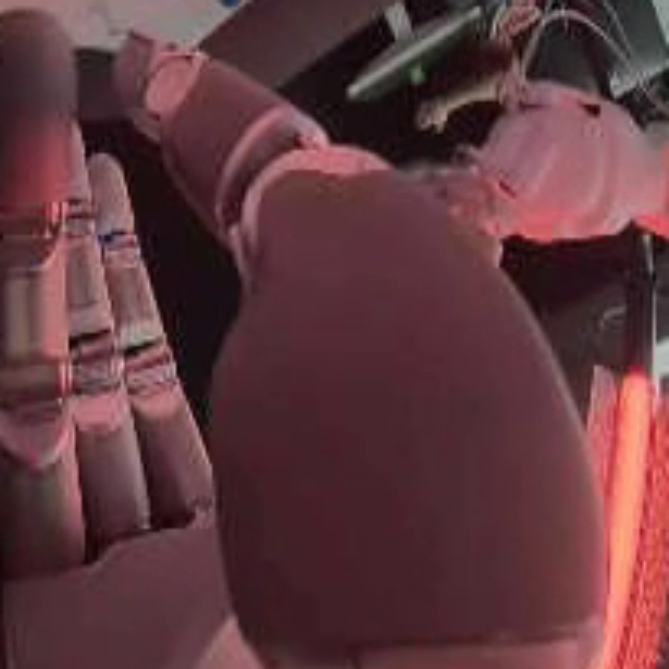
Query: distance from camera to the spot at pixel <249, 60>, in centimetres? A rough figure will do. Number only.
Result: 50
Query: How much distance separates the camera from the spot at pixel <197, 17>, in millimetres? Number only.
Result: 316
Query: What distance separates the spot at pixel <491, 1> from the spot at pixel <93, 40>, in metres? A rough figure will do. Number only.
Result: 1.42
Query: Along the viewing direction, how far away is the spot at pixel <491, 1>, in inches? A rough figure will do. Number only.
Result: 50
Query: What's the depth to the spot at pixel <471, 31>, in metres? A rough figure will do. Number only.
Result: 1.42
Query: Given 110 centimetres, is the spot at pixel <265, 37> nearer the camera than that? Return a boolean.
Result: True
